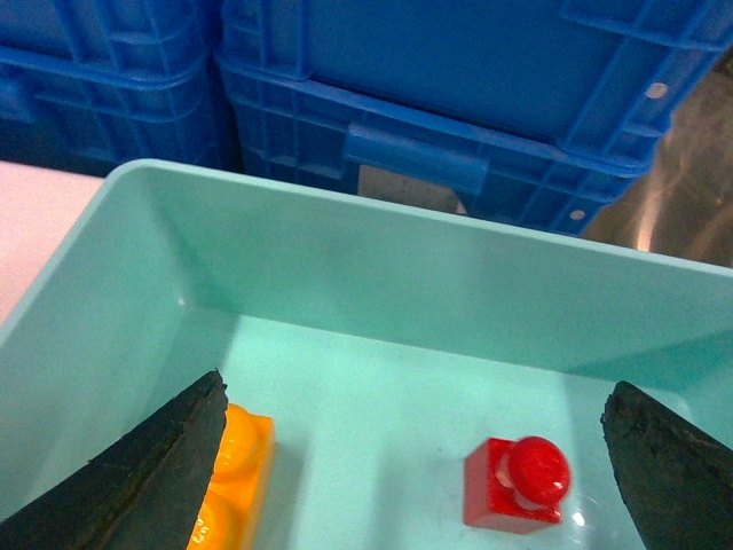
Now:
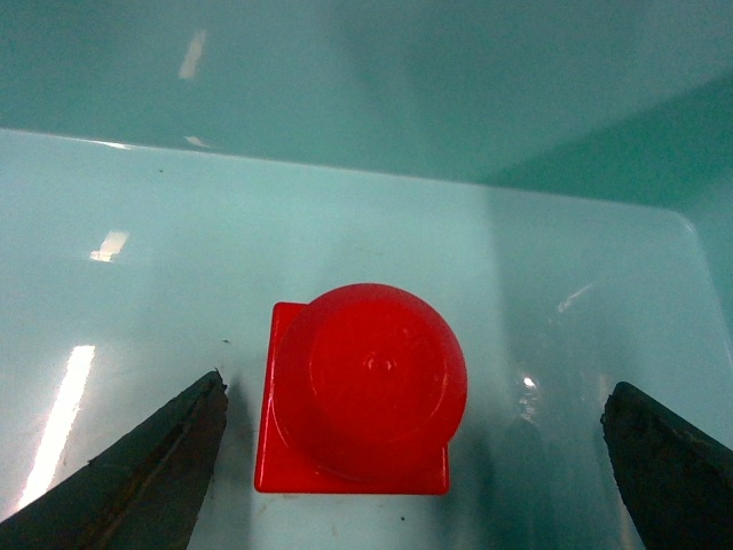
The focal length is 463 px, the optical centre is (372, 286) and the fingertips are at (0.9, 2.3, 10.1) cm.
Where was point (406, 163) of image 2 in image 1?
[520, 358]
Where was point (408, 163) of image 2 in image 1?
[521, 358]
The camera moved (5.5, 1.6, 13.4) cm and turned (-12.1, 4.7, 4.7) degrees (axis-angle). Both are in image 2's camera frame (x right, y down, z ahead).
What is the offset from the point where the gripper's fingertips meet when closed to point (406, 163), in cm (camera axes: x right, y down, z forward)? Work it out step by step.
Same point in image 1: (520, 358)
Lens distortion: small
With the camera's turn undone = (520, 358) rotated by (12.1, -4.7, -4.7) degrees = (479, 249)
Parallax in y = 249 − 163 = 86 px
Pixels from centre = 249 − 286 = -37 px
Depth = (focal length × move down − pixels from centre × move ahead) / parallax = (463 × 1.6 − (-37) × 13.4) / 86 = (740.8 − (-495.8)) / 86 = 1236.6 / 86 = 14.4 cm
Right of the camera = (x − centre x) × depth / focal length = (406 − 372) × 14.4 / 463 = 1.1 cm
Down from the camera = (y − centre y) × depth / focal length = (163 − 286) × 14.4 / 463 = -3.8 cm
Offset = (right, down, depth) − fingertips = (1.1, -3.8, 14.4) − (0.9, 2.3, 10.1) = (0.2, -6.1, 4.3) cm
Between the fingers? no
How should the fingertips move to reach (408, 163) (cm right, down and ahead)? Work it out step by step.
Same point in image 1: (521, 358)
Lens distortion: small
With the camera's turn undone = (521, 358) rotated by (12.1, -4.7, -4.7) degrees = (480, 249)
Parallax in y = 249 − 163 = 86 px
Pixels from centre = 249 − 286 = -37 px
Depth = (focal length × move down − pixels from centre × move ahead) / parallax = (463 × 1.6 − (-37) × 13.4) / 86 = (740.8 − (-495.8)) / 86 = 1236.6 / 86 = 14.4 cm
Right of the camera = (x − centre x) × depth / focal length = (408 − 372) × 14.4 / 463 = 1.1 cm
Down from the camera = (y − centre y) × depth / focal length = (163 − 286) × 14.4 / 463 = -3.8 cm
Offset = (right, down, depth) − fingertips = (1.1, -3.8, 14.4) − (0.9, 2.3, 10.1) = (0.2, -6.1, 4.3) cm
Between the fingers? no
